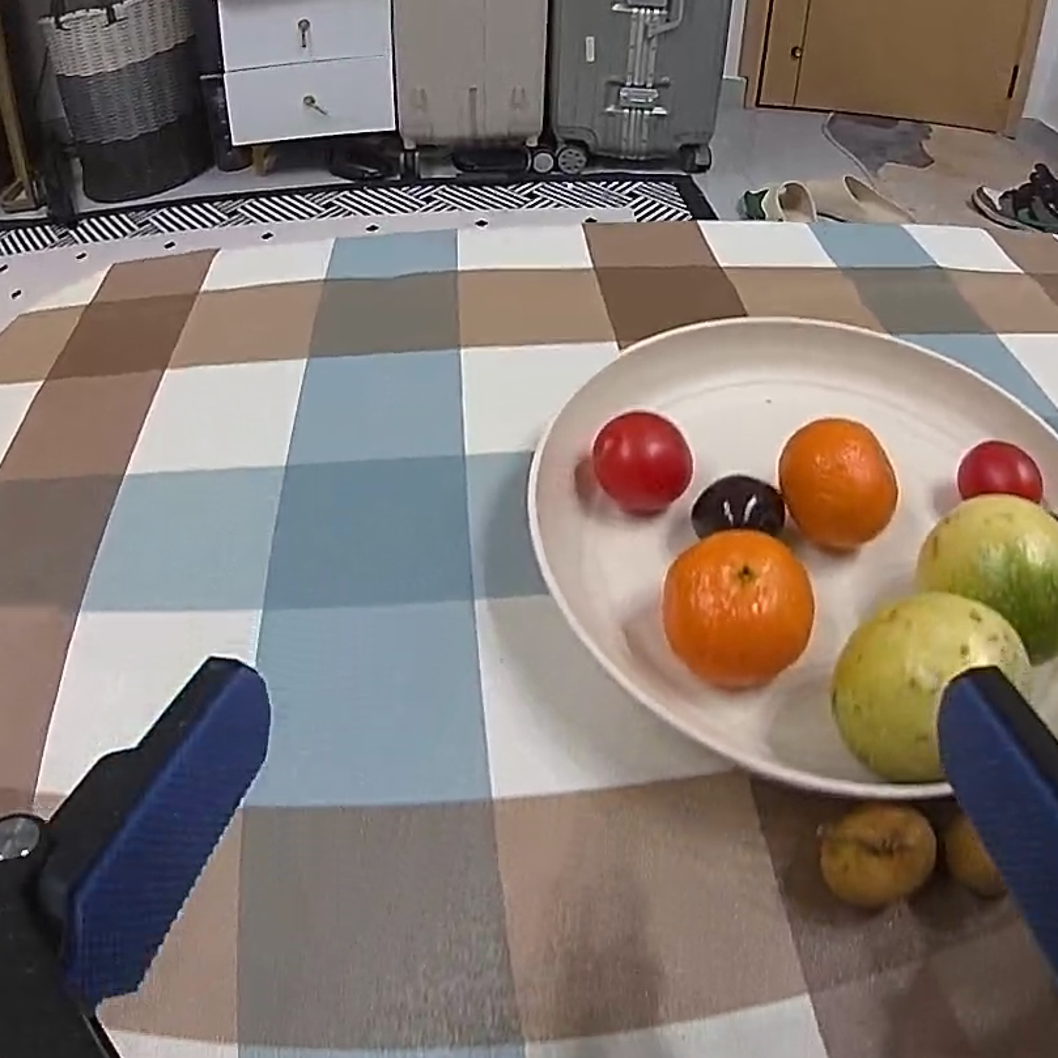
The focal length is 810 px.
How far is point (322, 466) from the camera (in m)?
0.320
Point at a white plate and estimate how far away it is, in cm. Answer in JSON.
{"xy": [736, 386], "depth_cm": 35.2}
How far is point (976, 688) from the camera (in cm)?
9.7
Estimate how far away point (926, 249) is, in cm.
50.1
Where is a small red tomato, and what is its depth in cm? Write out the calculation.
Position in the image: (641, 462)
Edges: (605, 425), (678, 498)
Apparent size = sqrt((678 - 605)^2 + (498 - 425)^2) = 103 px
Actual size: about 3.7 cm
Distance = focal length * actual size / apparent size = 810 * 3.7 / 103 = 29.1 cm
